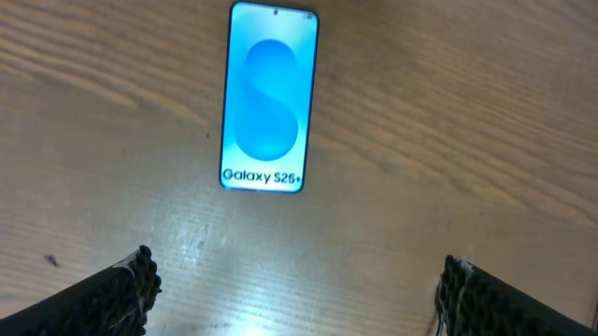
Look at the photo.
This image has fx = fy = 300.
- Work out how far the point at column 28, row 139 is from the camera's viewpoint. Measure in cm. Number only.
= 24.4
- What depth does the camera see the point at column 99, row 132 at (cm)? Number only.
= 25.1
- Is the point at column 244, row 119 more in the foreground than the point at column 122, row 286? Return a boolean.
= False
- Okay, the point at column 77, row 22 versus the point at column 458, row 80: which one's closer to the camera?
= point at column 77, row 22
- Distance of the point at column 165, row 124 relative to the point at column 458, row 80 (cm)? Number only.
= 27.4
- What is the depth value of the point at column 165, row 124 (cm)? Number only.
= 25.9
